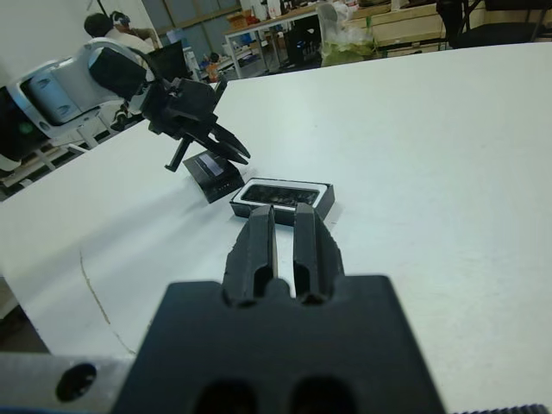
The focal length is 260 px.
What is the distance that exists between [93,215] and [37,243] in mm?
87

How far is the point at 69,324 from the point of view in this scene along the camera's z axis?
0.780ft

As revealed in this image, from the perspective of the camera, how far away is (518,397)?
122 mm

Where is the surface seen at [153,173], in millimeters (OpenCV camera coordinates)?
(-234, -85, 455)

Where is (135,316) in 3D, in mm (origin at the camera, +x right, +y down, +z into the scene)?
(-132, 84, 225)

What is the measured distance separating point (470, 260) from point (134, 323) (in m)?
0.272

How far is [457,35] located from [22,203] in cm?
251.8

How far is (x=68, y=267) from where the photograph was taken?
306 millimetres

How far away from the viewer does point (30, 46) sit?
265.8 cm

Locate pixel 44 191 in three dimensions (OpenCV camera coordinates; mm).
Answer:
(-510, -62, 534)

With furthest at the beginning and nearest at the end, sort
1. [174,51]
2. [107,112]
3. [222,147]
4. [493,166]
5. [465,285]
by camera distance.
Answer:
1. [107,112]
2. [174,51]
3. [222,147]
4. [493,166]
5. [465,285]

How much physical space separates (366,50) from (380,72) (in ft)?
6.987

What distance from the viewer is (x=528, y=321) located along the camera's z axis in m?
0.146

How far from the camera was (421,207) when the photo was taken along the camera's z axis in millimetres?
235

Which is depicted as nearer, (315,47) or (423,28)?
(423,28)

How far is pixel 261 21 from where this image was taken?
365.2cm

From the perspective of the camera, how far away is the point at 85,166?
58.8 cm

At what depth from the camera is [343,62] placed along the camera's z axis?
230.1 cm

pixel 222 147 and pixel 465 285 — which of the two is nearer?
pixel 465 285

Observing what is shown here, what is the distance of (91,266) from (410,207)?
13.92 inches

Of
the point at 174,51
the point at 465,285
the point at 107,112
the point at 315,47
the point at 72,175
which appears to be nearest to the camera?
the point at 465,285

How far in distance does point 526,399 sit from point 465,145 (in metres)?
0.255

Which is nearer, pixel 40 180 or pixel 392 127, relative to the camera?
pixel 392 127
